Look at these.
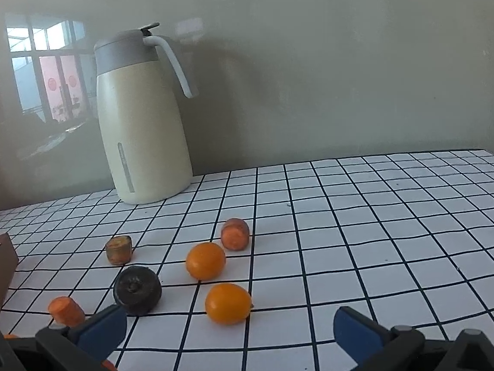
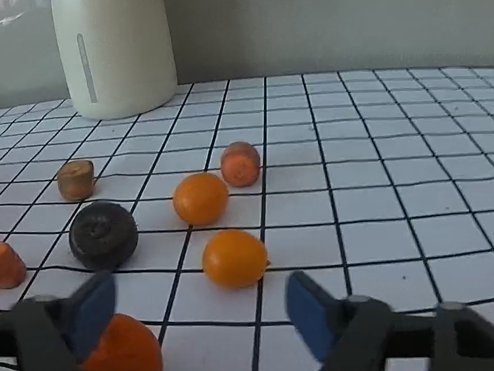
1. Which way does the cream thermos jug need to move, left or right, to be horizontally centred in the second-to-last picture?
Right
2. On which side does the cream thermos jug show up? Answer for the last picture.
Left
